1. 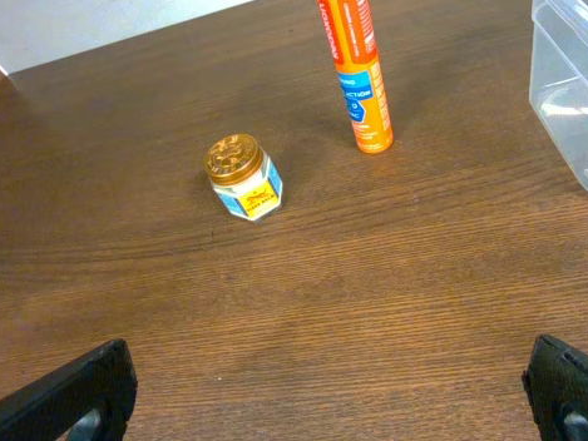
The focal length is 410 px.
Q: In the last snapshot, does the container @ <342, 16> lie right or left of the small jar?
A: right
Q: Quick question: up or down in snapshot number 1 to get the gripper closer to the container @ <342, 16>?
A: up
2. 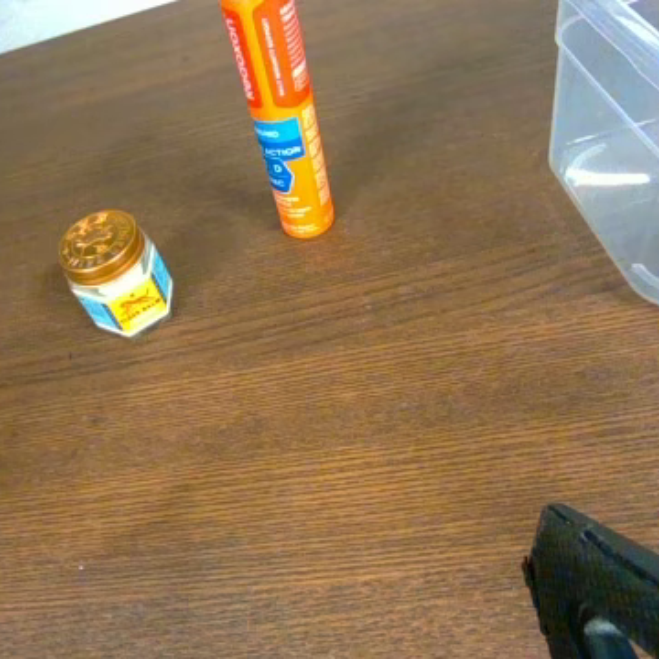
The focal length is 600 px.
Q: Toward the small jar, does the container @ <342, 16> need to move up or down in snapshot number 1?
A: down
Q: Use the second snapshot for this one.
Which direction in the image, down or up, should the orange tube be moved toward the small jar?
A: down
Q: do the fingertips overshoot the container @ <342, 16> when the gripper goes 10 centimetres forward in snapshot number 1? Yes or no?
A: no
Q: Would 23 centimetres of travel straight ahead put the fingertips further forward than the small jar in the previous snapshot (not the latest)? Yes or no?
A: yes
